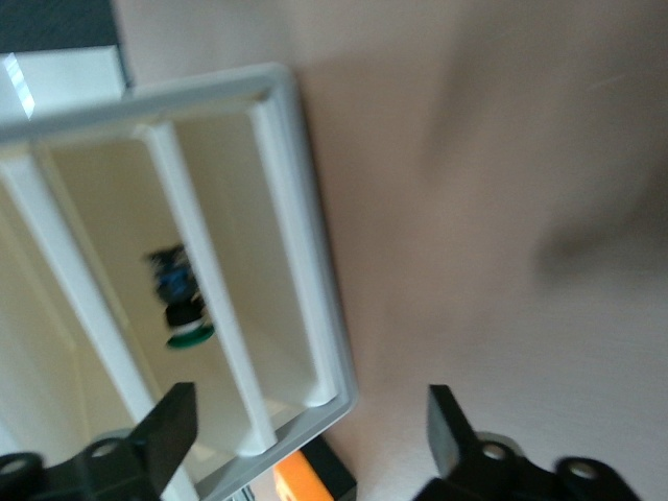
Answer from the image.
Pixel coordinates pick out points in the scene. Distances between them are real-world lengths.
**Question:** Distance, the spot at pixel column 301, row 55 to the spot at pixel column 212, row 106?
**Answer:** Just about 6.6 cm.

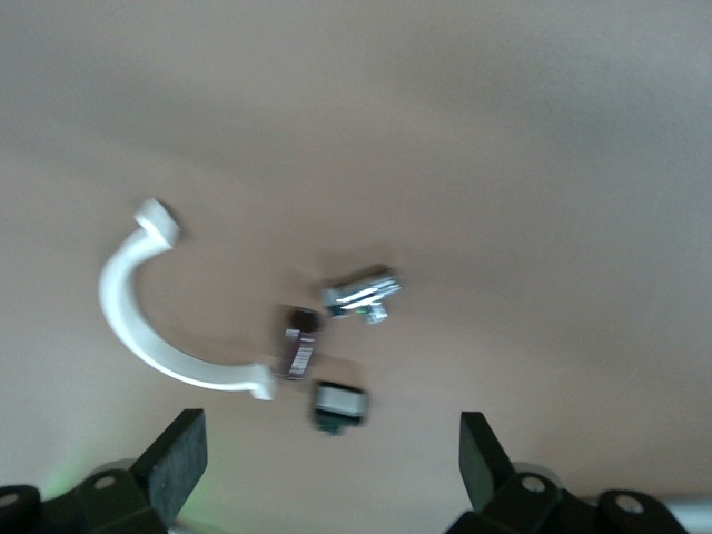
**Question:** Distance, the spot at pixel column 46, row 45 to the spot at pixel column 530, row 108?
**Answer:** Just about 29.8 cm.

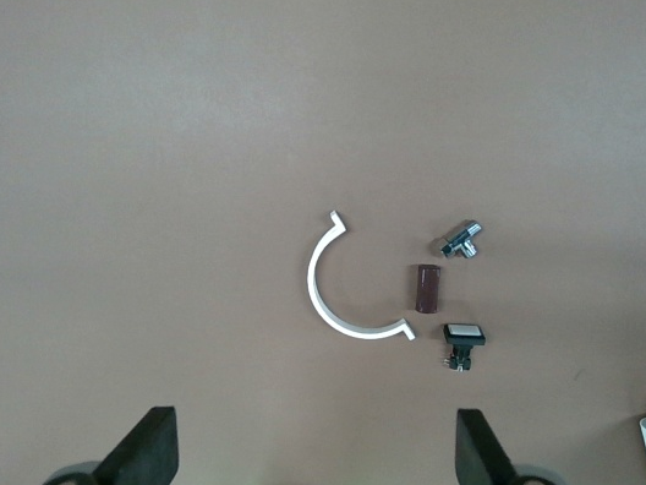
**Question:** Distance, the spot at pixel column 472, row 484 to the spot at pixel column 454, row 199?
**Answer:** Just about 51.7 cm.

